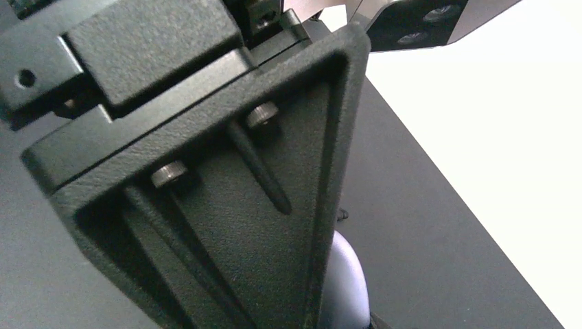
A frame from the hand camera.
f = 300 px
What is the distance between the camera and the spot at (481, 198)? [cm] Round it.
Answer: 61
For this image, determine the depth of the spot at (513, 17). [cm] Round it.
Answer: 51
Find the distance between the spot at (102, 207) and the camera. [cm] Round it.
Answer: 6
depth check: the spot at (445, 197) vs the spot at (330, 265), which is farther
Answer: spot at (445, 197)
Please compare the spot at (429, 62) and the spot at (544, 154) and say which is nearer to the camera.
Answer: spot at (544, 154)
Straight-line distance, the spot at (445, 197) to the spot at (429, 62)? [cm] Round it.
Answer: 29
